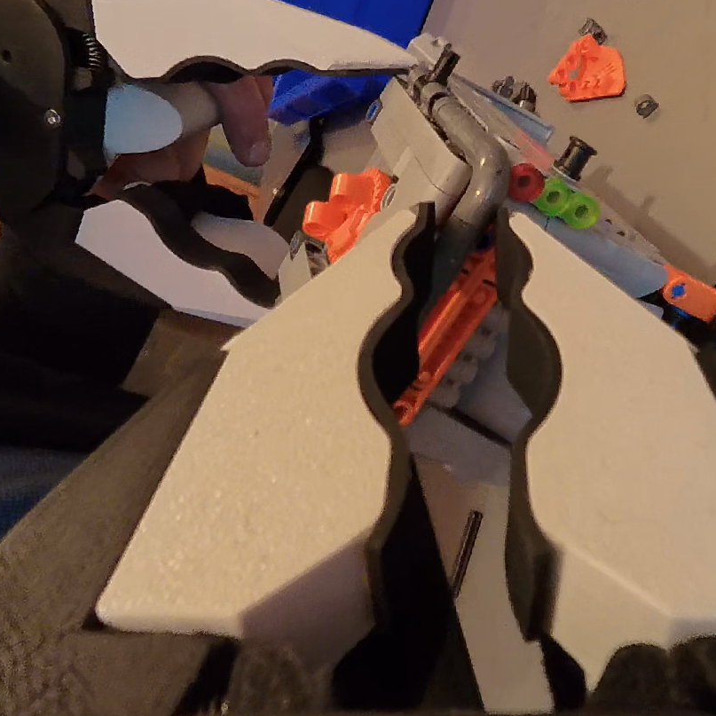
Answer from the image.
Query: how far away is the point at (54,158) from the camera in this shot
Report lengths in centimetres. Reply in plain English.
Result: The z-distance from the camera to the point at (54,158) is 24 cm.
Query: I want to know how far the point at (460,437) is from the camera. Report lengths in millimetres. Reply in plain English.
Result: The range from the camera to the point at (460,437) is 179 mm.
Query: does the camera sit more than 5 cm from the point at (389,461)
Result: Yep.
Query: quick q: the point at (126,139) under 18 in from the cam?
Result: Yep.
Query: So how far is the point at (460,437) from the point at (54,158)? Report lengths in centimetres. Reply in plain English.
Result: As the crow flies, the point at (460,437) to the point at (54,158) is 16 cm.
